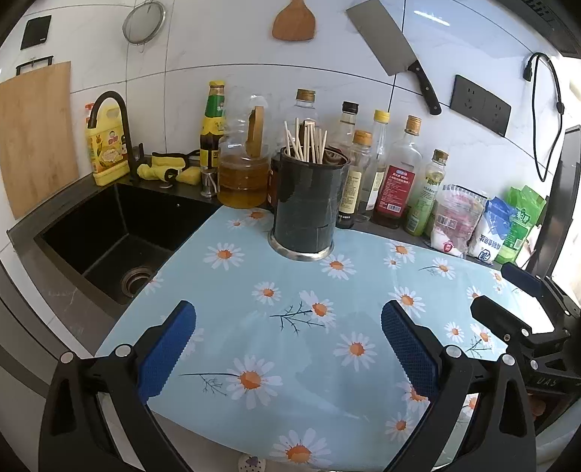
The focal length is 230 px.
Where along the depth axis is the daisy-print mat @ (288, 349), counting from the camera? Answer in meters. 0.248
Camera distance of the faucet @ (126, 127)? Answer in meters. 0.458
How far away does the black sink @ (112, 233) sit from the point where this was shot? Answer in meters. 0.570
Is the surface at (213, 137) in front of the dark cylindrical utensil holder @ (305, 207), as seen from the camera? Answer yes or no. No
